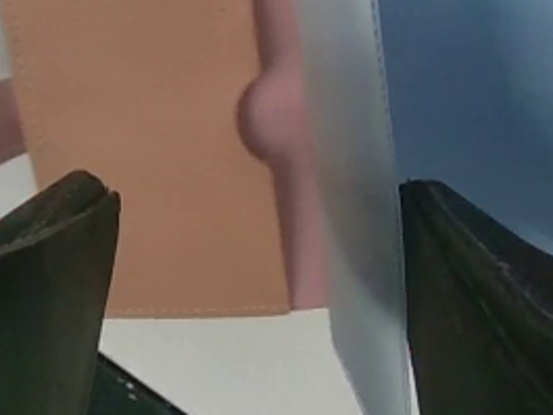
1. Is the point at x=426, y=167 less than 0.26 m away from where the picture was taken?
yes
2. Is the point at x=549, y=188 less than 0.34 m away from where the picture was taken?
yes
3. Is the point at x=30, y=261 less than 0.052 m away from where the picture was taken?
no
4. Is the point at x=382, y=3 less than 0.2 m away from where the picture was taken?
yes
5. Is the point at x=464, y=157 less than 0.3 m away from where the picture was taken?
yes
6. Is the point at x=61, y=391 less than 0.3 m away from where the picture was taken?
yes
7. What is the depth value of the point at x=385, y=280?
0.153 m
